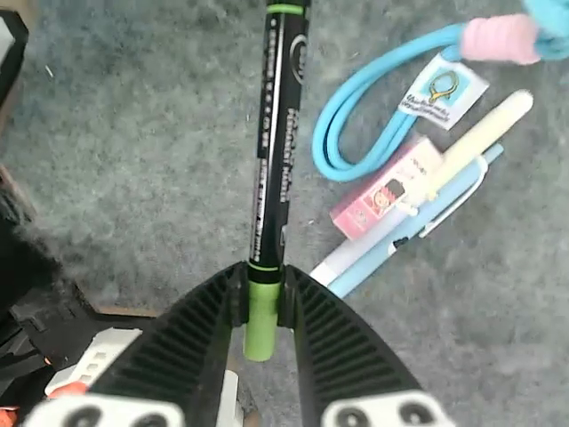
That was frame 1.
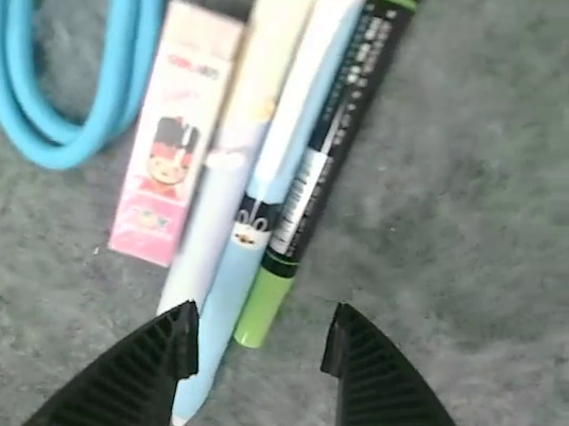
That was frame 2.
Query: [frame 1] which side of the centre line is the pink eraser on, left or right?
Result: right
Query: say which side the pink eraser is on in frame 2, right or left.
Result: left
